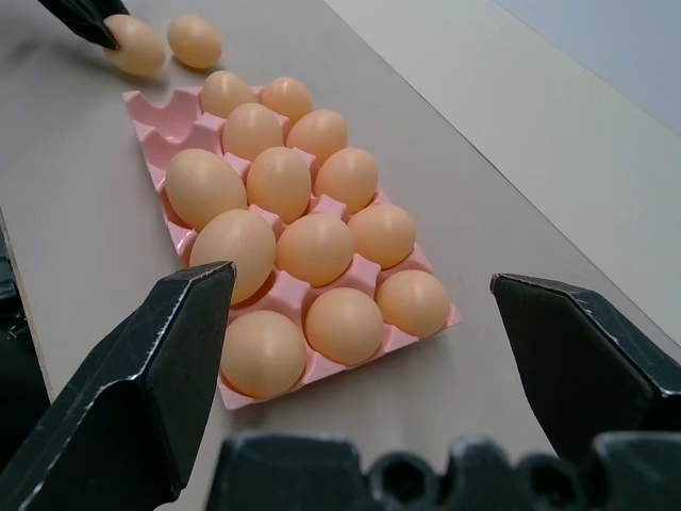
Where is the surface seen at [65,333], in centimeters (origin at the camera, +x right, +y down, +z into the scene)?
(-13.0, 3.8, 20.1)

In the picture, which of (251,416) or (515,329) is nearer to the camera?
(515,329)

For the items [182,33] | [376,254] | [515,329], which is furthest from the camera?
[182,33]

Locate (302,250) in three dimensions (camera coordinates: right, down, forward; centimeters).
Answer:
(-1.7, -0.2, 22.1)

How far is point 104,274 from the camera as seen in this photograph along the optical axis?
0.227 metres

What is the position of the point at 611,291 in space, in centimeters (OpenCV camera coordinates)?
(21.1, 2.8, 31.9)

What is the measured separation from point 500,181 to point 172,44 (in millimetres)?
307

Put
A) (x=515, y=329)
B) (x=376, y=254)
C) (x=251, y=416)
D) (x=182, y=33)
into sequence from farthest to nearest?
(x=182, y=33) → (x=376, y=254) → (x=251, y=416) → (x=515, y=329)

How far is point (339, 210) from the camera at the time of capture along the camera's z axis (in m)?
0.261

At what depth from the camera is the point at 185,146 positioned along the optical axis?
275 millimetres

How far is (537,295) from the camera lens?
0.083m

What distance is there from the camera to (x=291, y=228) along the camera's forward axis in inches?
9.13

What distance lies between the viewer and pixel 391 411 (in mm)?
216

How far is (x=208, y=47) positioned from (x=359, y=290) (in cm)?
26.1

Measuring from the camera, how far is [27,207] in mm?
240

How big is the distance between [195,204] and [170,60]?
0.218 metres

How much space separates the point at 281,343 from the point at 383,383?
0.072 metres

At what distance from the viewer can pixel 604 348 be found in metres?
0.065

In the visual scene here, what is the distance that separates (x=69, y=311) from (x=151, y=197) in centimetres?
9.0

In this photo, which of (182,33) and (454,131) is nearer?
(182,33)

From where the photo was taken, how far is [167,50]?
0.374 m

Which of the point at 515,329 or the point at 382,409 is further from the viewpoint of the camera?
the point at 382,409

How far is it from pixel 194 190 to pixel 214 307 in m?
0.151
